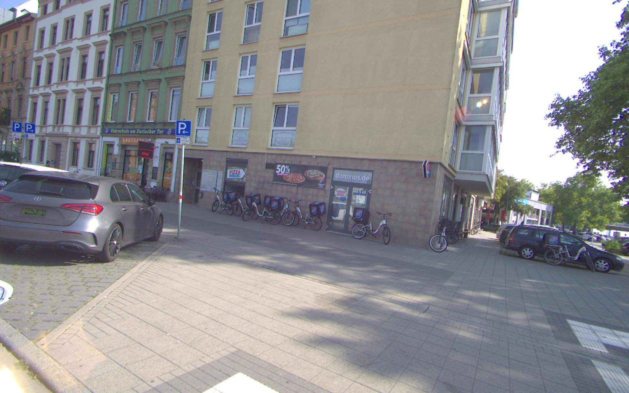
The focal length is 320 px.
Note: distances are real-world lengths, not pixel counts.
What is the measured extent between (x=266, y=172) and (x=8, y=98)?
3612 centimetres

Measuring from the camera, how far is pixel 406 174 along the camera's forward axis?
1292 centimetres

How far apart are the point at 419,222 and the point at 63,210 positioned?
36.3ft

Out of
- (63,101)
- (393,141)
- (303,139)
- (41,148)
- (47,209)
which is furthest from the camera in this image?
(41,148)

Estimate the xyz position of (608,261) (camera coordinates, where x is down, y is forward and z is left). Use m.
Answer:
(2.20, 13.27, -12.01)

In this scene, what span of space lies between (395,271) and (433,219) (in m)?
5.50

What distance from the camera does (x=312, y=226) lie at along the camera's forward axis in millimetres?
14272

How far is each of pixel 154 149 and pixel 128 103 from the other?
5.17m

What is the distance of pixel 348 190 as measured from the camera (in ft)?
46.5

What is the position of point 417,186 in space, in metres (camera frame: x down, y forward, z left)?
(-0.70, 12.73, -4.00)

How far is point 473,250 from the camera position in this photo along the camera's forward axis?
572 inches

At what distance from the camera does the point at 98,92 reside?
2511 cm

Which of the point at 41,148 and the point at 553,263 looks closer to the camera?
the point at 553,263

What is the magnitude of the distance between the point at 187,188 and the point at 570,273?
19.5m

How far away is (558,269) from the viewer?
39.0ft

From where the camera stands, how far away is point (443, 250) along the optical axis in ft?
39.9

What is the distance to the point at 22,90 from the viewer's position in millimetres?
31894

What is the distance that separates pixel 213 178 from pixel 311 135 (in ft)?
21.8

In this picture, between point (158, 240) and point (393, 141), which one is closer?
point (158, 240)

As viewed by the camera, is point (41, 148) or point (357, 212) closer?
point (357, 212)

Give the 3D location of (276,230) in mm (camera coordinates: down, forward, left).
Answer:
(973, 12995, 1563)

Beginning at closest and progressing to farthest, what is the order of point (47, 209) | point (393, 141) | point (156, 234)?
point (47, 209) → point (156, 234) → point (393, 141)

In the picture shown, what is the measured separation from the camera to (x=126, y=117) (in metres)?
23.3
